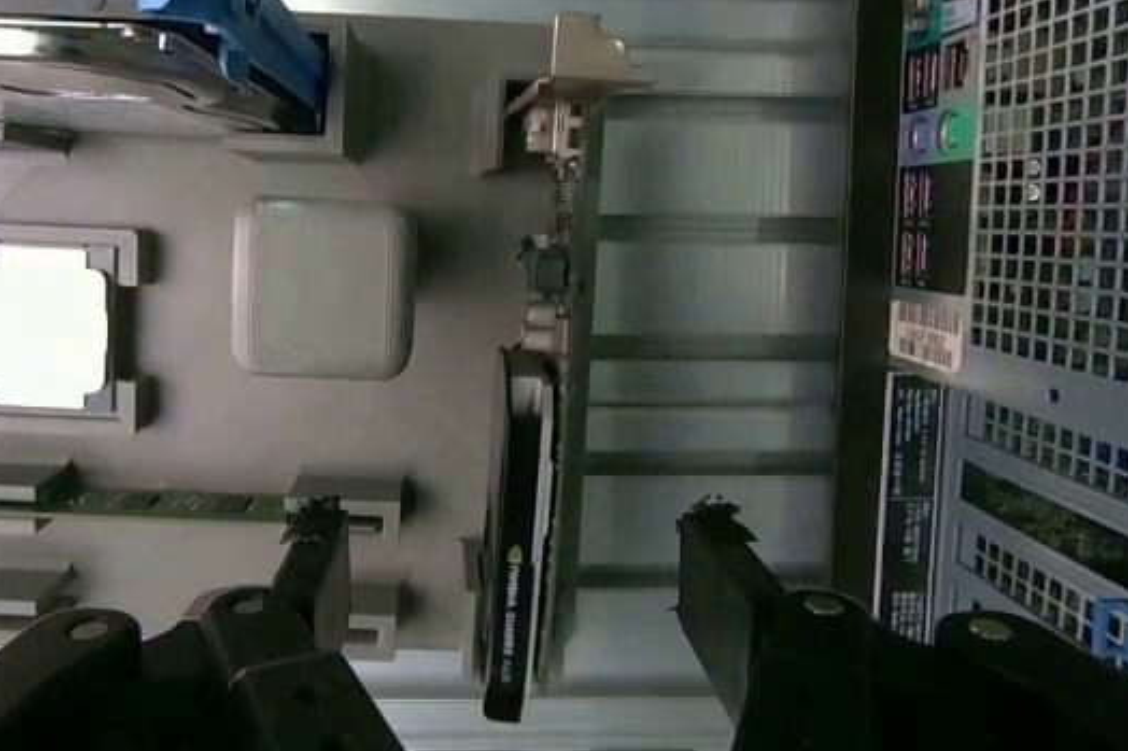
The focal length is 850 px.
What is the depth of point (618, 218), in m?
0.278
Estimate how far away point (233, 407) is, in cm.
27.4
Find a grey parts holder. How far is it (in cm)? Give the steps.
Location: (113, 407)
Edge pixels: (52, 434), (56, 229)
Apparent span = √((56 - 52)² + (434 - 229)²) = 205 px
Physical span ≈ 6.4 cm
Distance from the camera = focal length × physical span / apparent span = 850 × 6.4 / 205 = 26.5 cm
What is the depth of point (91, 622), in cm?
9.6
